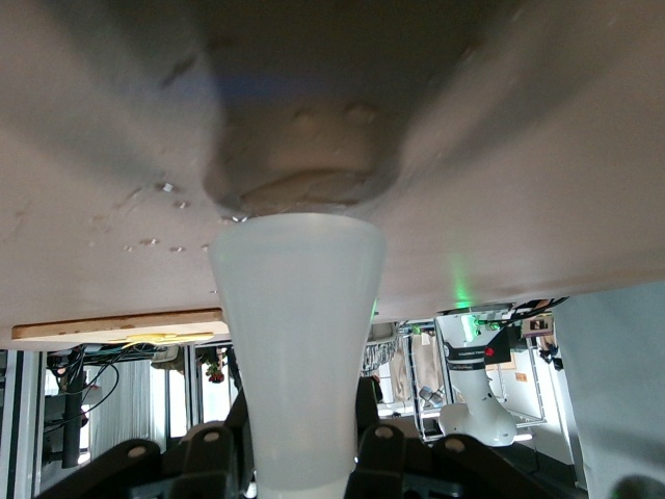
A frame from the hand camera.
The distance separating the point at (161, 200) and the bottle near (298, 333) is roughly 7 cm.
Comparing the point at (478, 167) with the bottle near (298, 333), the nearer to the camera is the bottle near (298, 333).
The scene depth at the point at (161, 200) is 15 cm.
Taking depth into account, the point at (63, 311) and the point at (561, 337) are 220 cm apart.
The distance from the camera to the point at (277, 399) is 12 cm.
In the real scene, the point at (277, 399) and the point at (607, 160) are separated by 15 cm, point to point.
The estimated depth of the point at (607, 160) from the camera is 15 cm.
